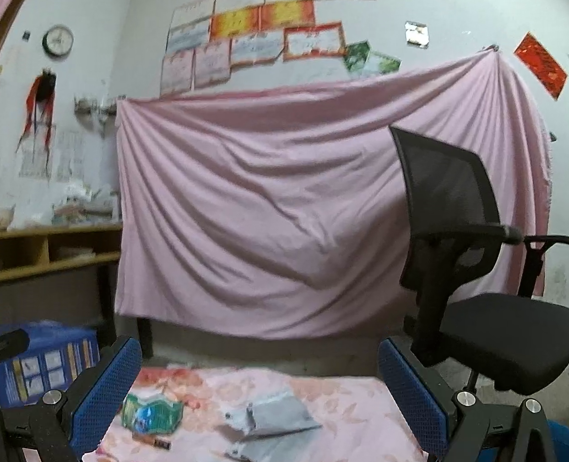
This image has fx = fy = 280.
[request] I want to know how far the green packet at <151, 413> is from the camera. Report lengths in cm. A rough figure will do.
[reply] 24
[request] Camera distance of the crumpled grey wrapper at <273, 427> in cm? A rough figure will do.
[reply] 21
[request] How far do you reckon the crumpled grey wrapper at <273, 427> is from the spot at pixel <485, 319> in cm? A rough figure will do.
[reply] 56
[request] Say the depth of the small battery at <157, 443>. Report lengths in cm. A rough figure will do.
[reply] 19
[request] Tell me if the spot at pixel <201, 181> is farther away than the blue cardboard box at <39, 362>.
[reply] Yes
